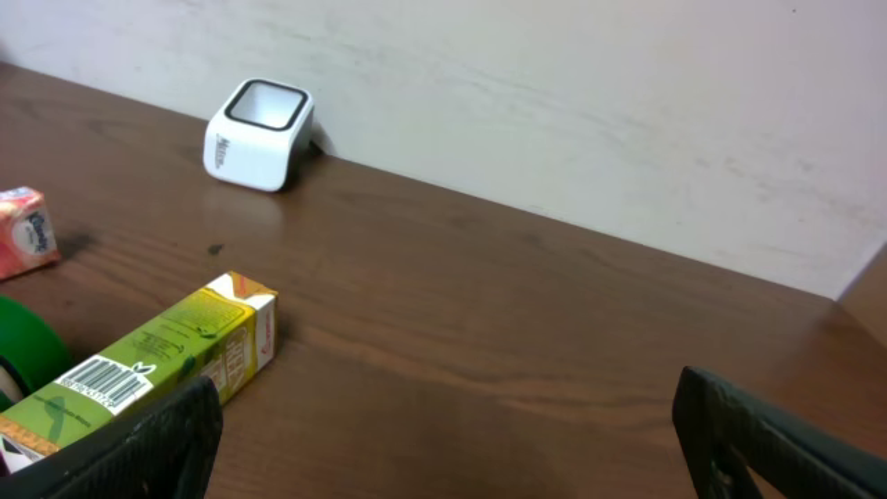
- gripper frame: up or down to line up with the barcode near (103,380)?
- down
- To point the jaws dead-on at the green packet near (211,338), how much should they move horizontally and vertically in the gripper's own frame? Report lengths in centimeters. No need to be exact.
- 12 centimetres to the left, 7 centimetres down
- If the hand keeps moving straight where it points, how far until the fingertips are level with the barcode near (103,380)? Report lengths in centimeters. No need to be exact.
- ~8 centimetres
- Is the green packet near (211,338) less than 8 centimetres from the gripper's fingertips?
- no
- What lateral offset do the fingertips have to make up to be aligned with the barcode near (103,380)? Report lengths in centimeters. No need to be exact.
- 15 centimetres to the left
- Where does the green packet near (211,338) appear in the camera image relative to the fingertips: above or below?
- above
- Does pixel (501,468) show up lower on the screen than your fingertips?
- yes
